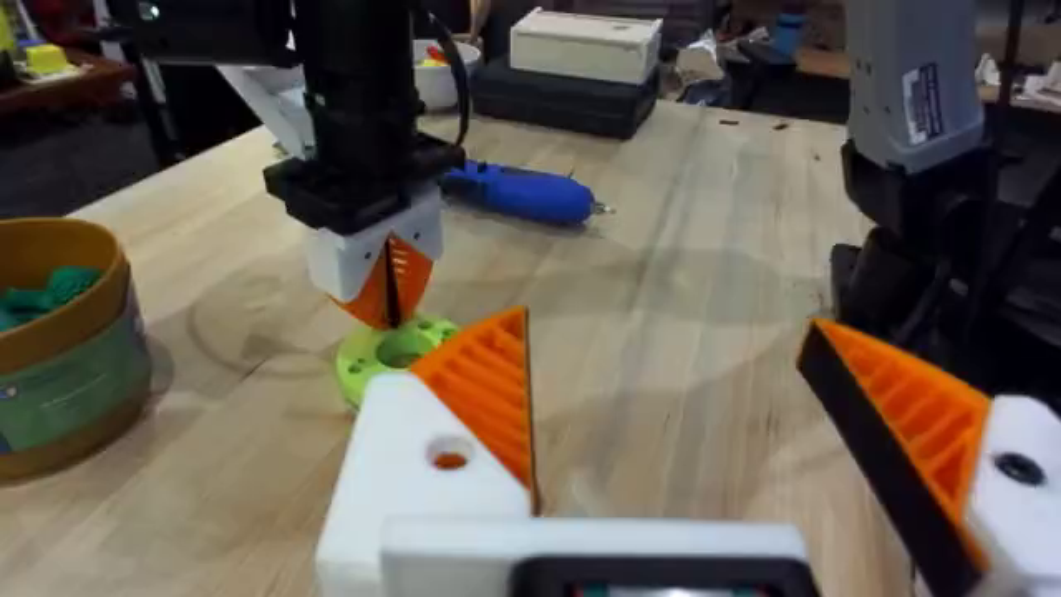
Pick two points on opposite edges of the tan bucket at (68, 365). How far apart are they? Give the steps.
True size ≈ 14.7 cm
Opposite edges: (76, 219), (76, 461)
Size in the image = 461 - 219 = 242 px
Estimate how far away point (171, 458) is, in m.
0.35
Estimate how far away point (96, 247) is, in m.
0.38
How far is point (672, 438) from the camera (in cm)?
37.4
